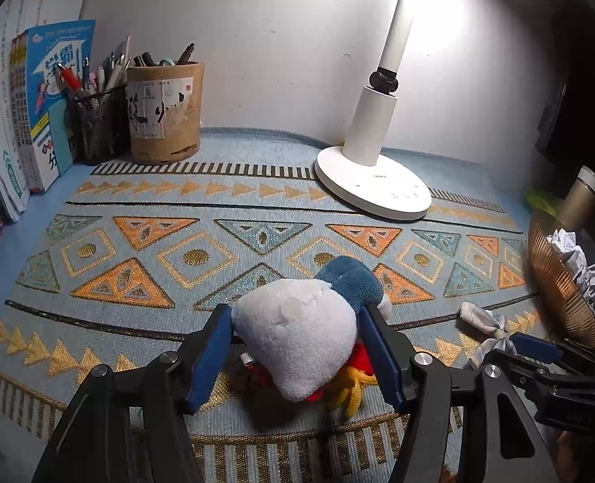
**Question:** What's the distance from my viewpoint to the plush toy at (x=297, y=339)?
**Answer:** 9.7 cm

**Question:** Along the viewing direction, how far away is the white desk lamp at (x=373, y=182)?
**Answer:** 28.1 cm

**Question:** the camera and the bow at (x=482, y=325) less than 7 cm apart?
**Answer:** no

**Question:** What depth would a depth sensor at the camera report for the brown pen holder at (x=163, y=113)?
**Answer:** 22.0 cm

